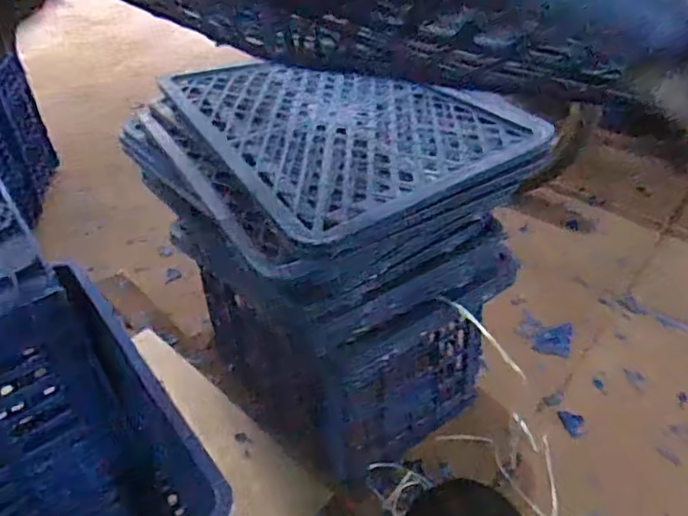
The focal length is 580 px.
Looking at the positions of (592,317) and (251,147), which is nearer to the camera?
(251,147)

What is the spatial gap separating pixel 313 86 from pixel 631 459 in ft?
2.698

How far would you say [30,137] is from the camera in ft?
5.585

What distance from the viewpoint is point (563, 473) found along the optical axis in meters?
0.974

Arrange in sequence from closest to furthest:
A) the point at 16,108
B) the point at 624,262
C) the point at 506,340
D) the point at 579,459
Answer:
1. the point at 579,459
2. the point at 506,340
3. the point at 624,262
4. the point at 16,108

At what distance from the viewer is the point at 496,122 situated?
30.19 inches

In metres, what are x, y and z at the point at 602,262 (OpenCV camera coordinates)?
(0.625, 0.010, 1.393)

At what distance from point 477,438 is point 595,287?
22.09 inches

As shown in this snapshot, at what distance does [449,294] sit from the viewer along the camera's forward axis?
0.857 meters

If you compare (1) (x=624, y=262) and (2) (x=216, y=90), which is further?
(1) (x=624, y=262)

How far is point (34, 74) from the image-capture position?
8.240ft

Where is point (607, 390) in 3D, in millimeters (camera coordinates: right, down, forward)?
(496, 248, 1098)

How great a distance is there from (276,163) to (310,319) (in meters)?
0.273

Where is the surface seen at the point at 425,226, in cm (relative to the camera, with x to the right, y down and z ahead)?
(11.6, -4.5, 82.5)

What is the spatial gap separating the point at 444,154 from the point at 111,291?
836 millimetres

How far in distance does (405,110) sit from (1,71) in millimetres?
1295

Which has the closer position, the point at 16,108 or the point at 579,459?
the point at 579,459

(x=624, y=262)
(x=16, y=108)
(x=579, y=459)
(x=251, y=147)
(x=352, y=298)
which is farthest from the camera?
(x=16, y=108)

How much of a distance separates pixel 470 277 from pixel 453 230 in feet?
0.263

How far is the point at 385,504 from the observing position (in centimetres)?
95.5

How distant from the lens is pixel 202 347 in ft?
4.331

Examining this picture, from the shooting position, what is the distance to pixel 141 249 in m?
1.588

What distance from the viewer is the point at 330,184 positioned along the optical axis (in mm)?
683
